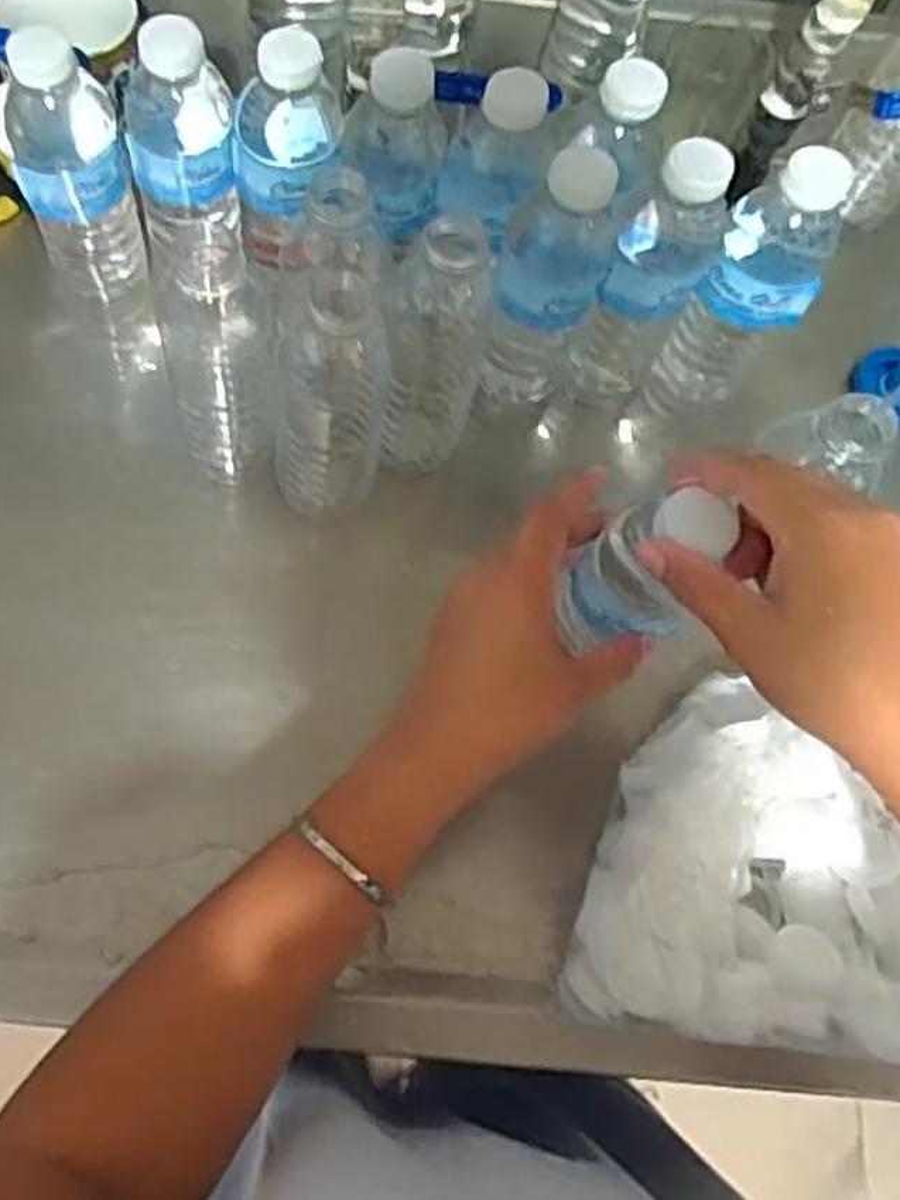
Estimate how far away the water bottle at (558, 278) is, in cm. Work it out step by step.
Edges: (591, 144), (500, 416)
Real size ≈ 15.8 cm
Size in pixels = √((591 − 500)² + (416 − 144)²) = 287 px
Focal length ≈ 950 px
Depth = focal length × real size ÷ size in pixels = 950 × 15.8 ÷ 287 = 52.3 cm
